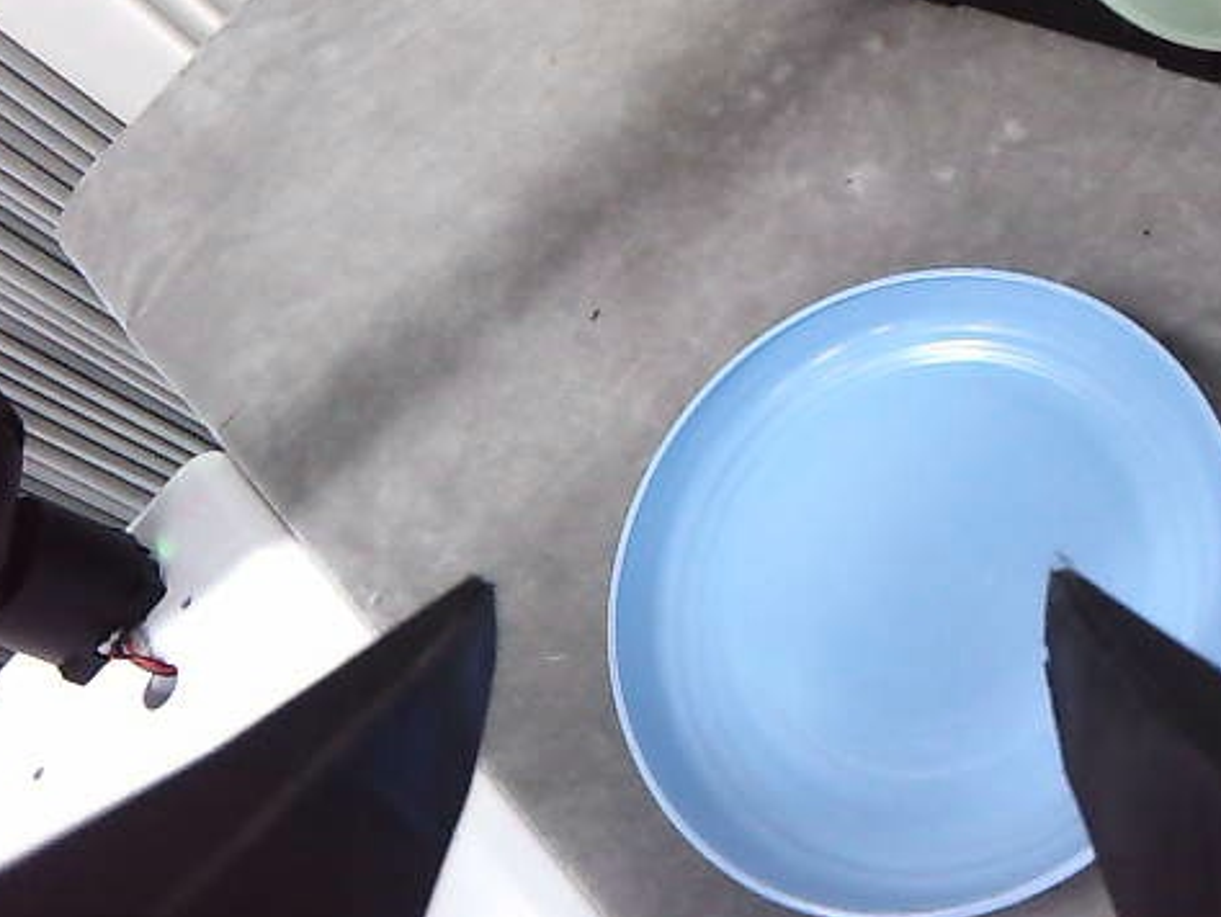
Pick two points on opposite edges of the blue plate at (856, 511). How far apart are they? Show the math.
Physical size ≈ 19.7 cm
Opposite edges: (719, 867), (1120, 315)
Size in the image = √((1120 - 719)² + (867 - 315)²) = 682 px
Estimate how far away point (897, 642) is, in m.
0.35
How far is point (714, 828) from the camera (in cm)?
33.7
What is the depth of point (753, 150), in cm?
50.3
